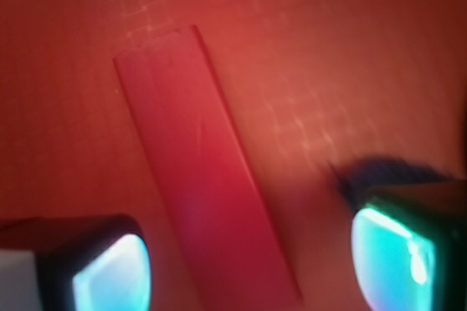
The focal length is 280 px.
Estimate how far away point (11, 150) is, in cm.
9.8
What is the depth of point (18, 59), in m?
0.100
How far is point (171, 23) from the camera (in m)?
0.102
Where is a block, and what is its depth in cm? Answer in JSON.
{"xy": [202, 162], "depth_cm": 8.4}
